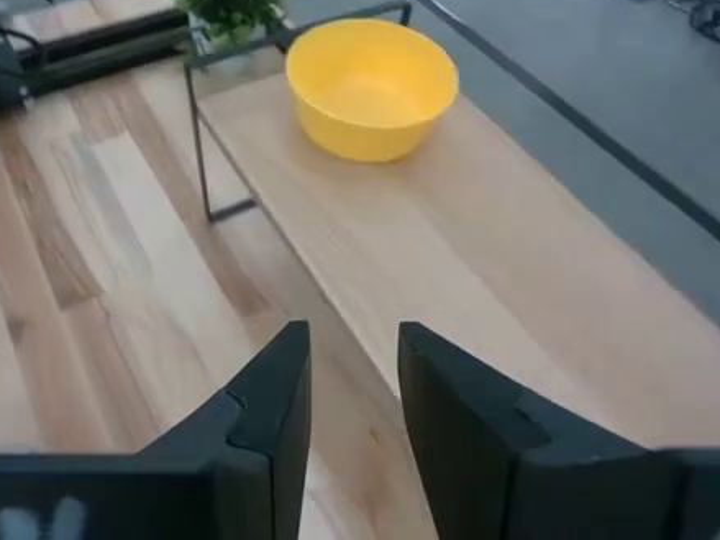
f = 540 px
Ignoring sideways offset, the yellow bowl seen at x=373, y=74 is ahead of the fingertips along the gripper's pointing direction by 13.3 in.
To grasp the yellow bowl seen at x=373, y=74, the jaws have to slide right.
